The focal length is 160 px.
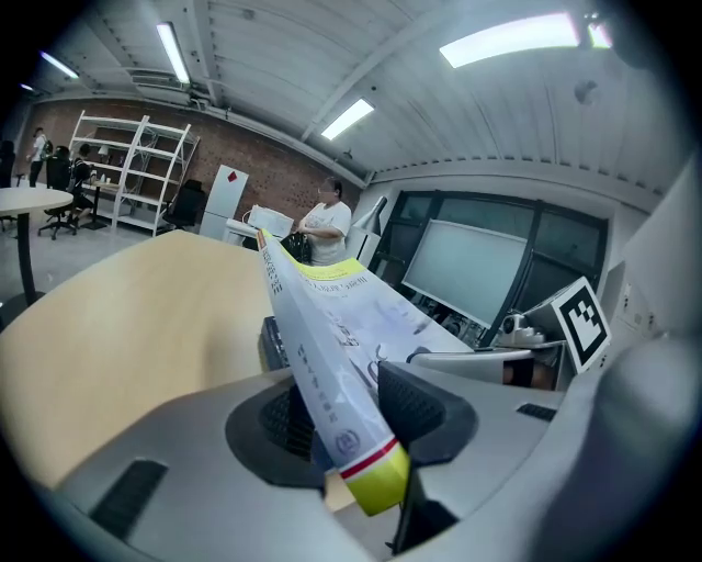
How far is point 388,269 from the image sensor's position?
3313mm

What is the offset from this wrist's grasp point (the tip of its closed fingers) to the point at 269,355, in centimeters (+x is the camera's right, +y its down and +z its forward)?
(-13.1, 5.9, 11.8)

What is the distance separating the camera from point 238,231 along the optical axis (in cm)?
144.9

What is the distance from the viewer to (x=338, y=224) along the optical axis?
136.1cm

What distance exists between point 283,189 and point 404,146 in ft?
8.14

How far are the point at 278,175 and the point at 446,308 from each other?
13.105 ft

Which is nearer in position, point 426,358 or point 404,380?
point 404,380

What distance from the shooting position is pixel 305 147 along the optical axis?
2682 mm

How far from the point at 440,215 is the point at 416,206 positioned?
22.98 inches

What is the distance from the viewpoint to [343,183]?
3669 mm

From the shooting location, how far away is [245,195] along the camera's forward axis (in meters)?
2.80

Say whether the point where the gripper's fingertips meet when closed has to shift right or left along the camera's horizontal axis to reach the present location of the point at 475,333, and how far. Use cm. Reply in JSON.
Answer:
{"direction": "right", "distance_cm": 165.7}

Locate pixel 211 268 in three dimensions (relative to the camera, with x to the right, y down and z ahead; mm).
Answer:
(-437, -43, 434)

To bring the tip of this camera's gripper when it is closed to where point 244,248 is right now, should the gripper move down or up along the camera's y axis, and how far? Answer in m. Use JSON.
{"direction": "up", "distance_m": 0.235}

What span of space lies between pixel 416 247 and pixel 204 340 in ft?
9.68

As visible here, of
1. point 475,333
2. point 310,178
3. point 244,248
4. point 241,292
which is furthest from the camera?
point 310,178

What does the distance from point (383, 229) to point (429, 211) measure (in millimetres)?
1045

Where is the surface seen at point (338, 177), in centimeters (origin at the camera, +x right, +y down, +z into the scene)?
(-26.3, -248.6, 353.9)

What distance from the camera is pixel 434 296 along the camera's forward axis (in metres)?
2.38

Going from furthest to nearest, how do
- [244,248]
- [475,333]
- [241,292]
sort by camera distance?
[475,333] > [244,248] > [241,292]

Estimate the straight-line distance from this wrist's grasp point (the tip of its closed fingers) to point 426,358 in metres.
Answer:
0.06

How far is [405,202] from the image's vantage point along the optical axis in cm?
322.8

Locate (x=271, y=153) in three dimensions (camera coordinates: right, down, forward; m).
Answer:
(-1.586, -2.628, 2.685)

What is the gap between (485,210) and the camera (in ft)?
6.50

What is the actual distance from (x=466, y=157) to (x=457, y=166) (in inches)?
7.40

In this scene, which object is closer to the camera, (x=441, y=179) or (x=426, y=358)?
(x=426, y=358)
